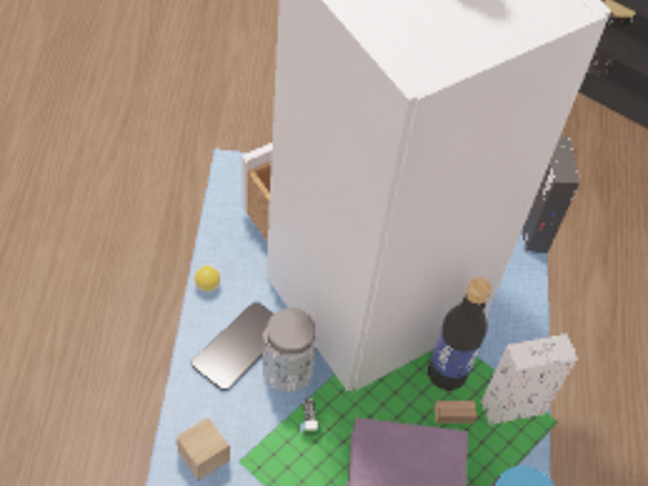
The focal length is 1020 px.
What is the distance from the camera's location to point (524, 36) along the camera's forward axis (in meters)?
1.040

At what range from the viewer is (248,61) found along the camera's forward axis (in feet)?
9.021

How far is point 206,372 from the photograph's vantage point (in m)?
1.459

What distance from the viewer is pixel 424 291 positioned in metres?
1.334

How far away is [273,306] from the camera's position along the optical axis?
154.2 cm

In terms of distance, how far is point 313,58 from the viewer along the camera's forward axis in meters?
1.119

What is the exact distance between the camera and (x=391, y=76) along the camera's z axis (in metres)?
0.994
